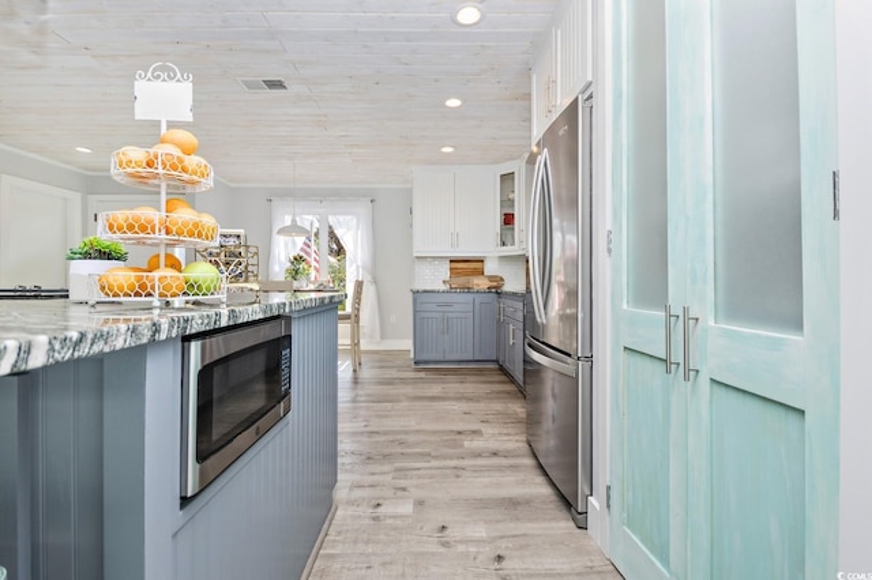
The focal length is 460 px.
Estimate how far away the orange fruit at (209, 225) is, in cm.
108.6
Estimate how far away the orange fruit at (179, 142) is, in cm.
109.3
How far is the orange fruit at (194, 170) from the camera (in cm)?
106.0
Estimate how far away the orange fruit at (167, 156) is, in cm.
100.7
